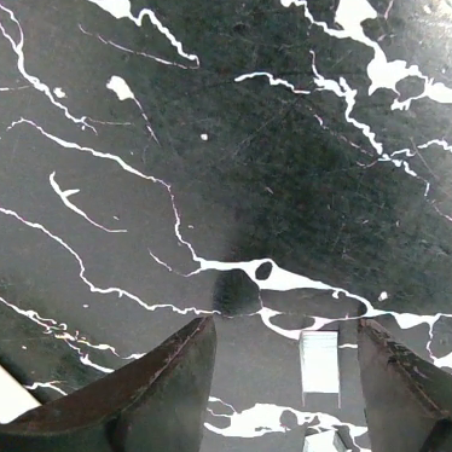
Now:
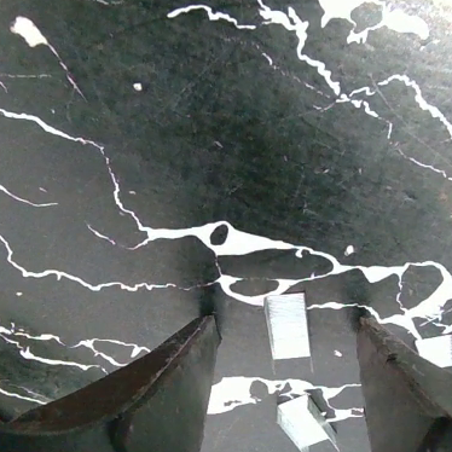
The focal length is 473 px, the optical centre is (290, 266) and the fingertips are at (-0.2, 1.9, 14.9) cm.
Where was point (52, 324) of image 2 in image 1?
[110, 336]
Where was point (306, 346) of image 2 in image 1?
[335, 382]
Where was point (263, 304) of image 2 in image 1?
[299, 339]
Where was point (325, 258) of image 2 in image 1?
[360, 301]
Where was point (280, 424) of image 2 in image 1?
out of view
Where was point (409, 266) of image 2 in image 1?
[440, 316]
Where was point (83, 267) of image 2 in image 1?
[142, 288]
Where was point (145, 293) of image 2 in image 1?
[193, 316]
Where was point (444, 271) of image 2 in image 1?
out of view
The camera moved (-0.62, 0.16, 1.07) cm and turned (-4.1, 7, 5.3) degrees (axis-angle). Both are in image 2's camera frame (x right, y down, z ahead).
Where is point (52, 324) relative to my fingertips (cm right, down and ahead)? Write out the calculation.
In image 1: (110, 336)
Lens distortion: small
Without the rotation = (110, 336) rotated by (4.1, -7, -5.3) degrees = (49, 324)
Parallax in x = 49 − 52 = -3 px, too small to triangulate
Estimated depth ≈ 15.0 cm
Right of the camera = (x − centre x) × depth / focal length = (52 − 290) × 15.0 / 473 = -7.5 cm
Down from the camera = (y − centre y) × depth / focal length = (324 − 266) × 15.0 / 473 = 1.8 cm
Offset = (right, down, depth) − fingertips = (-7.5, 1.8, 15.0) − (-0.2, 1.9, 14.9) = (-7.3, -0.1, 0.1) cm
If I closed now, would that point be between the fingertips? no
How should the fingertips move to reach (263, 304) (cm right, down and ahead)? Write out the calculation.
In image 1: (299, 339)
Lens distortion: small
Without the rotation = (299, 339) rotated by (4.1, -7, -5.3) degrees = (246, 306)
Parallax in x = 246 − 263 = -17 px
Pixels from centre = 246 − 290 = -44 px
Depth = (focal length × move right − pixels from centre × move ahead) / parallax = (473 × (-0.62) − (-44) × 1.07) / (-17) = (-293.26 − (-47.08)) / (-17) = -246.18 / (-17) = 14.5 cm
Right of the camera = (x − centre x) × depth / focal length = (263 − 290) × 14.5 / 473 = -0.8 cm
Down from the camera = (y − centre y) × depth / focal length = (304 − 266) × 14.5 / 473 = 1.2 cm
Offset = (right, down, depth) − fingertips = (-0.8, 1.2, 14.5) − (-0.2, 1.9, 14.9) = (-0.6, -0.7, -0.4) cm
If I closed now, would that point be between the fingertips? yes
